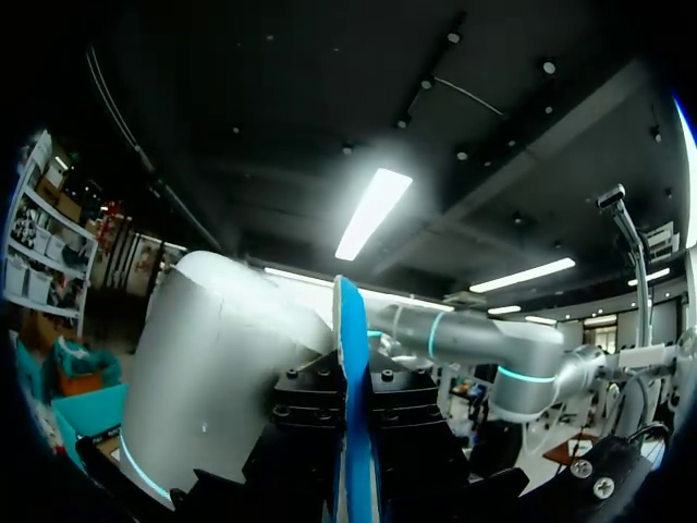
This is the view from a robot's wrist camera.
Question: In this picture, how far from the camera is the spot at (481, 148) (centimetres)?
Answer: 173.8cm

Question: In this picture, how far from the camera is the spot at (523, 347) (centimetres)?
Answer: 30.5cm

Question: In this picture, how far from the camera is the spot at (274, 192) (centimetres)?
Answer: 313.8cm

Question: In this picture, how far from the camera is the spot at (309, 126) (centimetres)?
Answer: 199.0cm

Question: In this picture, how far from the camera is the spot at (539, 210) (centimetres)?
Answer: 211.6cm

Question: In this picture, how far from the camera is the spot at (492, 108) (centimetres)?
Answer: 129.3cm

